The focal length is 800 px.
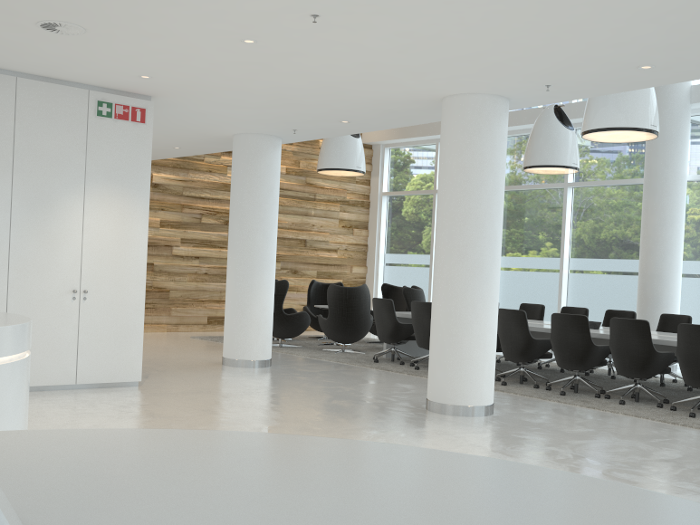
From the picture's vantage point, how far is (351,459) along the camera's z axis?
4.77ft

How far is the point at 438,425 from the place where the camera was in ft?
23.4

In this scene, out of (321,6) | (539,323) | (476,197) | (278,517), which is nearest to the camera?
(278,517)

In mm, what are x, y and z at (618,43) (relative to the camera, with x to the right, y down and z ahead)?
(1963, -1601, 5965)

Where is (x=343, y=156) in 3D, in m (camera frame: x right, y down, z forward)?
(-0.11, -1.84, 14.00)

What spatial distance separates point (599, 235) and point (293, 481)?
14222mm

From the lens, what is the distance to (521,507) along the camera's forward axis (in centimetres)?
120

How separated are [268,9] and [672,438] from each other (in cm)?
500

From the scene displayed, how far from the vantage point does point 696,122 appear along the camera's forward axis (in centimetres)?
1347

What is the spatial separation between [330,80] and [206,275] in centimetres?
911

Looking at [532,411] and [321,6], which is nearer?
[321,6]

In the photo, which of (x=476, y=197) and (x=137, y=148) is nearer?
(x=476, y=197)

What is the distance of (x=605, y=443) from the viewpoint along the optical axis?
672 centimetres

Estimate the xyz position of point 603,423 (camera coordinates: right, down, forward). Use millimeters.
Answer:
(2441, 1549, 7735)

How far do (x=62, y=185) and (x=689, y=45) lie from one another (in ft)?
19.0

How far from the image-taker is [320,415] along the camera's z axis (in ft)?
24.1

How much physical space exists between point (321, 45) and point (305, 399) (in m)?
3.63

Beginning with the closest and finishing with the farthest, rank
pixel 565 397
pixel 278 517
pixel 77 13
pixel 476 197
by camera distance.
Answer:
pixel 278 517 < pixel 77 13 < pixel 476 197 < pixel 565 397

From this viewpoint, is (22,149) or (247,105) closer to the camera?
(22,149)

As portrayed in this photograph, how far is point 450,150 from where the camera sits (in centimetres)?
785

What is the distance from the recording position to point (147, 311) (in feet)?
49.8

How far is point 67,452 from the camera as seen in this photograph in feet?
4.58

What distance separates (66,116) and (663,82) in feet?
18.4
